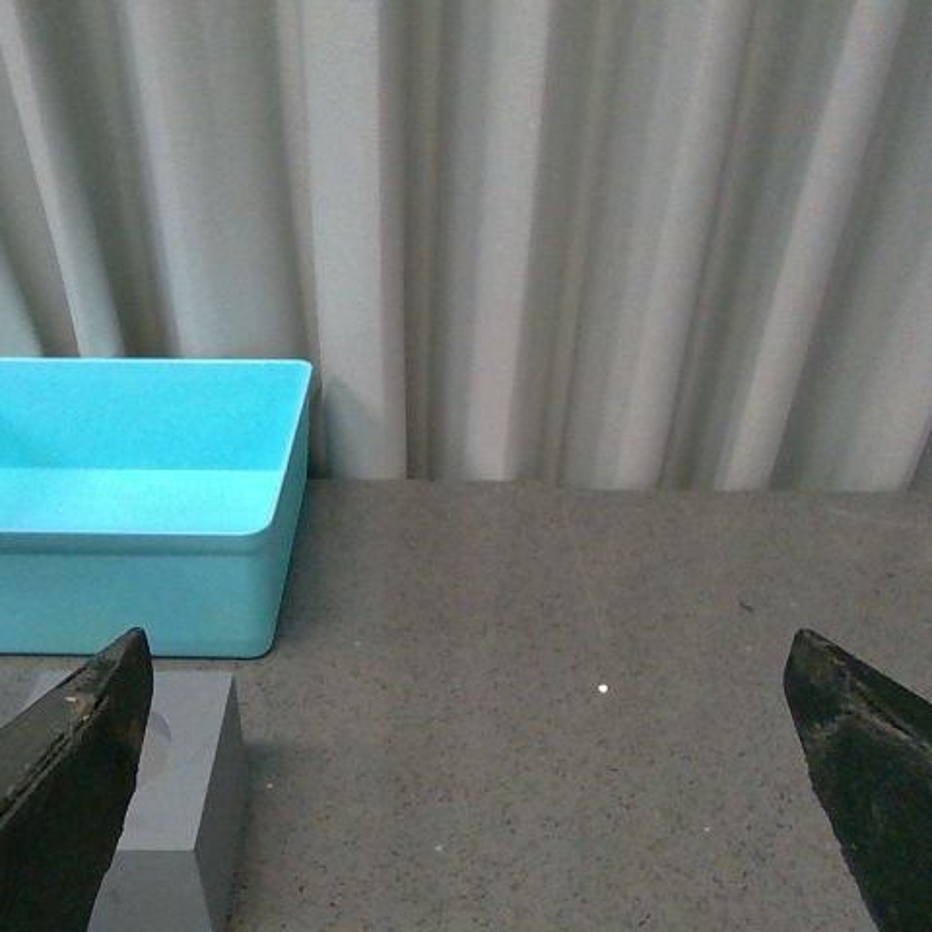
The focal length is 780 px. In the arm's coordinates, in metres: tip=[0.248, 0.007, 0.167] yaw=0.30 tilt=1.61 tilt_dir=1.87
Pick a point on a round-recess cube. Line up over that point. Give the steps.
Round-recess cube: pixel (185, 787)
Going straight down, the gripper lands: below the image
Error right in the image ≈ -0.092 m
Error up in the image ≈ 0.130 m
Image right, in the arm's axes = (cos(yaw), sin(yaw)) = (cos(0.30), sin(0.30)) = (0.955, 0.296)
Image up, in the arm's axes = (-sin(yaw), cos(yaw)) = (-0.296, 0.955)
Move = error right * image right + error up * image up = -0.092 * (0.955, 0.296) + 0.130 * (-0.296, 0.955) = (-0.126, 0.097) m
New position = tip + move = (0.248, 0.007) + (-0.126, 0.097) = (0.122, 0.104) m
Distance to move = sqrt((-0.126)^2 + 0.097^2) = 0.159 m
Lined up before the move (within 0.02 m)? 0.159 >= 0.02, so no
